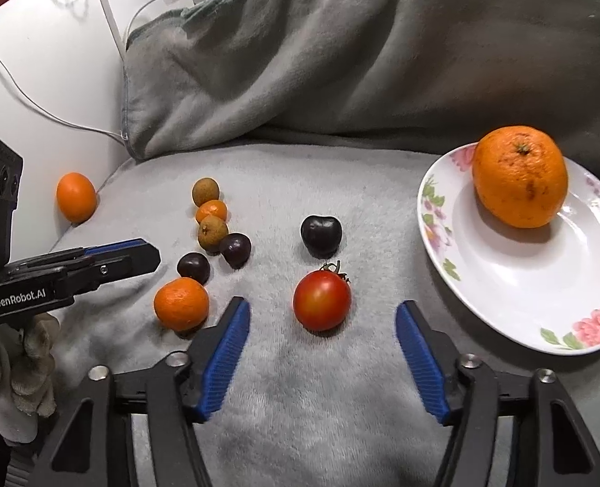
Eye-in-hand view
So how much further back is pixel column 290, row 251 than pixel column 522, row 275, then (centimetres)?

About 6.5 centimeters.

So how much further back is pixel column 315, row 412 than pixel column 232, row 320, then (centimetres)?

About 2.8 centimeters.

So how much further back is pixel column 276, row 201 than pixel column 302, row 458, then (centimetres)?

About 13.2 centimeters.

Tell me the distance from the viewpoint to pixel column 526, row 58. I need it in centimetres.

About 12.9 centimeters.

If you stretched a string from pixel column 522, row 275 straight to pixel column 276, row 201, how long would it be (centimetres)?

About 19.9 centimeters.

How far is pixel column 232, row 320 from pixel column 526, row 58 (centimetres)?

About 25.9 centimeters.

